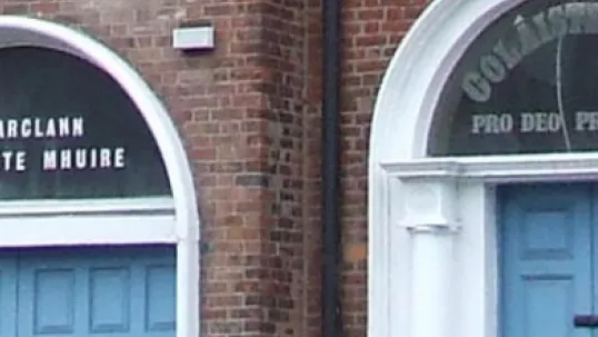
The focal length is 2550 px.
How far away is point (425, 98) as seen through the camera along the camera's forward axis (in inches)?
600

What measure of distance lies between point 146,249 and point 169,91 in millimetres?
1008

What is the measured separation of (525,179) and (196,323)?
2.11 meters

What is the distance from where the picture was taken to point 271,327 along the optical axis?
1505 cm

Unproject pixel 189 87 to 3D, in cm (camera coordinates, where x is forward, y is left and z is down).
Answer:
(1531, 66, -49)

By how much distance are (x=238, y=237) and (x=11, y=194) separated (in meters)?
1.72

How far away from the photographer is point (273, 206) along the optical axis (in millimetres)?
15162

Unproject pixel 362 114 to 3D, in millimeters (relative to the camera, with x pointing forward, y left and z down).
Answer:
(15445, -386, -329)

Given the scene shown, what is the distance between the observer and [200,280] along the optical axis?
15.1m

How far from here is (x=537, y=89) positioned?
1502 centimetres

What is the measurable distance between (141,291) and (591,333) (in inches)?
110

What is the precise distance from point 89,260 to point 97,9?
1.56 m

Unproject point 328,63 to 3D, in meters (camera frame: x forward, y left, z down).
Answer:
(15.50, -0.18, -0.63)

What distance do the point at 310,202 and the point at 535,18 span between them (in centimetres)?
176

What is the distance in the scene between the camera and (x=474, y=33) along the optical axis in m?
15.2

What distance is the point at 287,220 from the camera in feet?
50.2

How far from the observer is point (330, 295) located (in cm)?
1533

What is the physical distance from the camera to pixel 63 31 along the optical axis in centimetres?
1562
